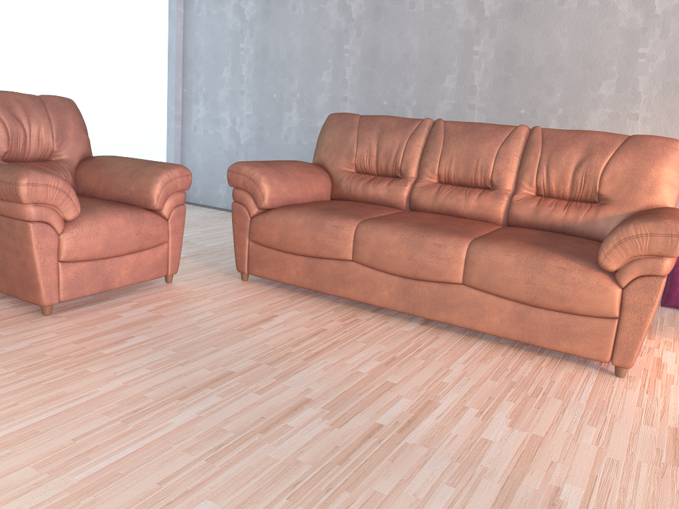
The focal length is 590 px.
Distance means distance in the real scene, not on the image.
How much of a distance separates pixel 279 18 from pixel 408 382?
3.74 m

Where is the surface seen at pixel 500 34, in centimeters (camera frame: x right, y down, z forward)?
(110, -151, 402)

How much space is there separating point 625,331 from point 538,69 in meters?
2.26

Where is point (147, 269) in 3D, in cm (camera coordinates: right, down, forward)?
(-95, 7, 293)

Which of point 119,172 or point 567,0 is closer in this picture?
point 119,172

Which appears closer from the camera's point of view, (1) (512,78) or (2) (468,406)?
(2) (468,406)

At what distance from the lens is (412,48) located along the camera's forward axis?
4349mm

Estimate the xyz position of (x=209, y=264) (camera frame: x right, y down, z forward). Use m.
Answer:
(-0.79, 0.06, 3.55)

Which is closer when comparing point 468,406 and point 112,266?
point 468,406

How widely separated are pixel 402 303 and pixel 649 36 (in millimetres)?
2379

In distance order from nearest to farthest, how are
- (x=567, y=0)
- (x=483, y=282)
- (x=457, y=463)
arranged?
(x=457, y=463)
(x=483, y=282)
(x=567, y=0)

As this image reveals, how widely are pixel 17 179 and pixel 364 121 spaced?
200 cm

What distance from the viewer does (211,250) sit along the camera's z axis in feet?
12.9

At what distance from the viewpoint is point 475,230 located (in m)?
2.79

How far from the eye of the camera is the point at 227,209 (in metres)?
5.49

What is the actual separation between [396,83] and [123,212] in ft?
8.15

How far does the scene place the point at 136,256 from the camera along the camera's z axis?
2.86m

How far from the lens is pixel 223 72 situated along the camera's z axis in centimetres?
527

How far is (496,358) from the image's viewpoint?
2438mm

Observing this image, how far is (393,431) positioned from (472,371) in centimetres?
61

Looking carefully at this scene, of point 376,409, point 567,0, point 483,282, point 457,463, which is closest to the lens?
point 457,463

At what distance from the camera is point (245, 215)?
315 cm

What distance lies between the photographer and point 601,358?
7.70ft
